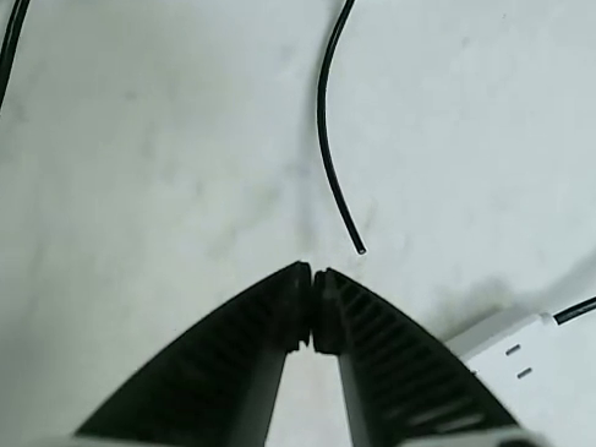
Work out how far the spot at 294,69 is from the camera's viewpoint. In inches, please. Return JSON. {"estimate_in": 10.9}
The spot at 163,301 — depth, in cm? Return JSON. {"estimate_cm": 27.0}
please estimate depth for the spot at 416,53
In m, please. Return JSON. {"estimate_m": 0.271}
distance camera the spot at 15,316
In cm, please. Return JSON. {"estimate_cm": 26.4}
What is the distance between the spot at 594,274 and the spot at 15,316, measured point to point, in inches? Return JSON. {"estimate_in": 10.7}
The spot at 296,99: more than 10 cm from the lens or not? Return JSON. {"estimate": true}
